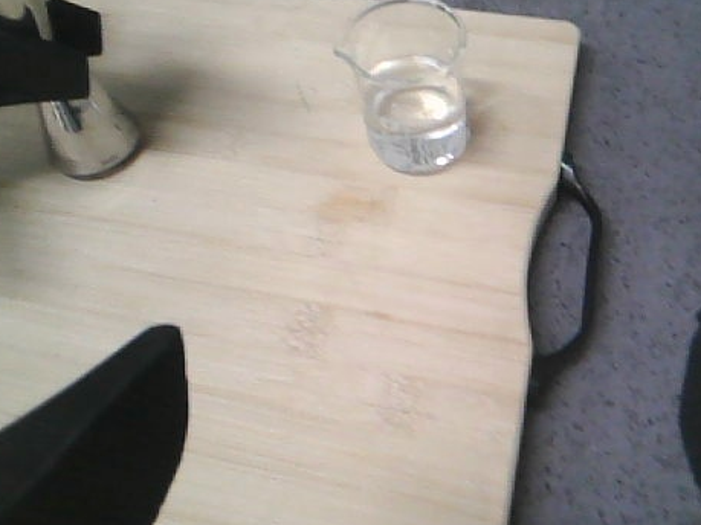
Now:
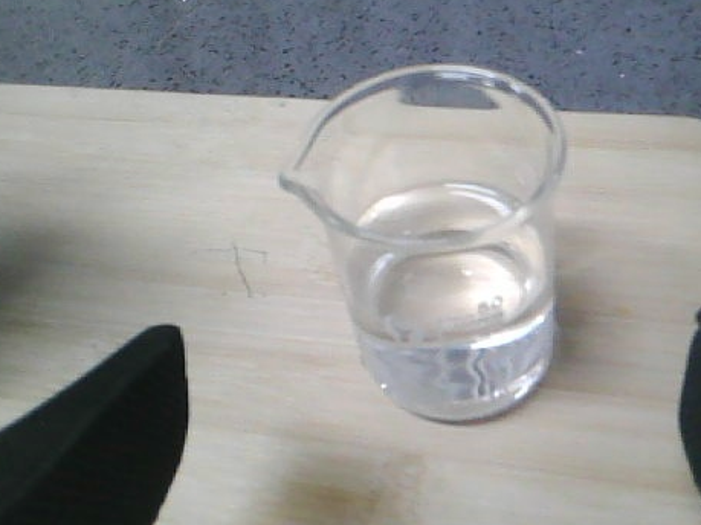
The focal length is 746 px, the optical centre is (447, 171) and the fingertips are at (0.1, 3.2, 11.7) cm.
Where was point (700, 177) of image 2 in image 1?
[561, 58]
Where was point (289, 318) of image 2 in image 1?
[330, 123]
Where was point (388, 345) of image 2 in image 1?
[382, 134]
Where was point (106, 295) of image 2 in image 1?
[230, 107]
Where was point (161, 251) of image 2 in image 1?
[256, 84]
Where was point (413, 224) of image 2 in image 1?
[397, 75]
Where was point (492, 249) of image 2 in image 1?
[435, 89]
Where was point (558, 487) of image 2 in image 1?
[459, 202]
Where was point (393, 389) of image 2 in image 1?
[384, 157]
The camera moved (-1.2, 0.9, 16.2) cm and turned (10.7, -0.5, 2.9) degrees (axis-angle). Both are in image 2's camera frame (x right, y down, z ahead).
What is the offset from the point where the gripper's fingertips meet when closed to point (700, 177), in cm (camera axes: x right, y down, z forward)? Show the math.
Same point in image 1: (561, 58)
Lens distortion: small
Corrected for the turn = (561, 58) rotated by (-10.7, 0.5, -2.9) degrees = (564, 192)
Shift in x = 564 - 700 = -136 px
Pixels from centre = 564 - 447 = 117 px
Depth = (focal length × move right - pixels from centre × move ahead) / shift = (746 × (-1.2) - 117 × 16.2) / (-136) = (-895.2 - 1895.4) / (-136) = -2790.6 / (-136) = 20.5 cm
Right of the camera = (x - centre x) × depth / focal length = (700 - 447) × 20.5 / 746 = 7.0 cm
Down from the camera = (y - centre y) × depth / focal length = (177 - 171) × 20.5 / 746 = 0.2 cm
From the fingertips = (right, down, depth) - fingertips = (7.0, 0.2, 20.5) - (0.1, 3.2, 11.7) = (6.9, -3.0, 8.8) cm
Between the fingers? no
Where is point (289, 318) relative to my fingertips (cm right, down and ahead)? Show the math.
Same point in image 1: (330, 123)
Lens distortion: small
Corrected for the turn = (330, 123) rotated by (-10.7, 0.5, -2.9) degrees = (337, 269)
Shift in y = 269 - 318 = -49 px
Pixels from centre = 269 - 171 = 98 px
Depth = (focal length × move down - pixels from centre × move ahead) / shift = (746 × 0.9 - 98 × 16.2) / (-49) = (671.4 - 1587.6) / (-49) = -916.2 / (-49) = 18.7 cm
Right of the camera = (x - centre x) × depth / focal length = (289 - 447) × 18.7 / 746 = -4.0 cm
Down from the camera = (y - centre y) × depth / focal length = (318 - 171) × 18.7 / 746 = 3.7 cm
From the fingertips = (right, down, depth) - fingertips = (-4.0, 3.7, 18.7) - (0.1, 3.2, 11.7) = (-4.1, 0.5, 7.0) cm
Between the fingers? no
